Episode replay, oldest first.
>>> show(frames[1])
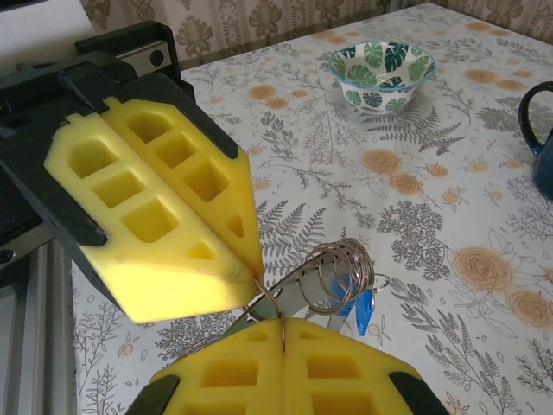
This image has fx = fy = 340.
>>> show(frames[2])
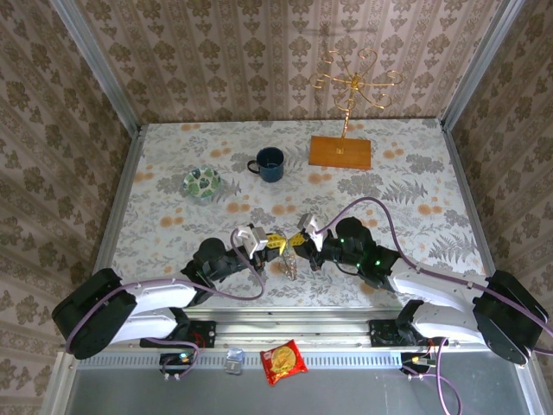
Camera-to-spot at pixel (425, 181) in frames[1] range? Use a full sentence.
The camera is separated from the spot at pixel (425, 181) in frames[1] by 33.6 cm.

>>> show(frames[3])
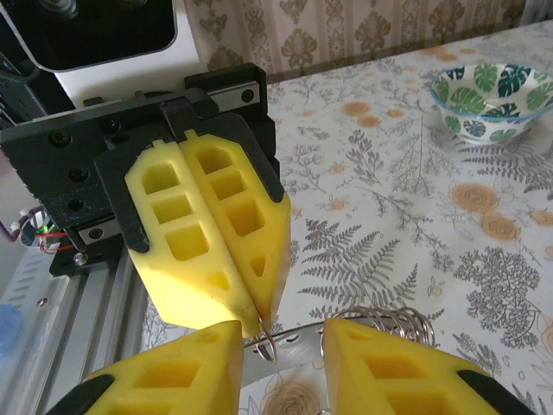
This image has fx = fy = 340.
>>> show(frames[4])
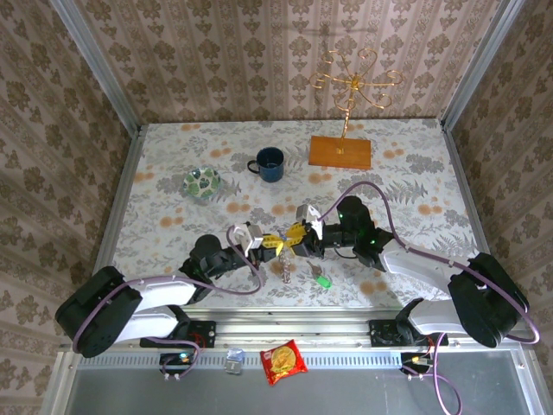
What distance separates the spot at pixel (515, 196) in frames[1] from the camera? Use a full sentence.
Measured from the camera, the spot at pixel (515, 196) in frames[1] is 31.3 cm away.

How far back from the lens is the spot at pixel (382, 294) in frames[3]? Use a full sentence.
The distance from the camera to the spot at pixel (382, 294) in frames[3] is 26.8 cm.

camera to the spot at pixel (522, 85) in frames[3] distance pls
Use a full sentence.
From where the picture was taken, the spot at pixel (522, 85) in frames[3] is about 37.4 cm away.

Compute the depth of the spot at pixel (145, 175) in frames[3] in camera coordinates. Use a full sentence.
The spot at pixel (145, 175) in frames[3] sits 10.4 cm from the camera.

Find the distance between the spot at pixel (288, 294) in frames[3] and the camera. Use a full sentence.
Measured from the camera, the spot at pixel (288, 294) in frames[3] is 28.3 cm away.

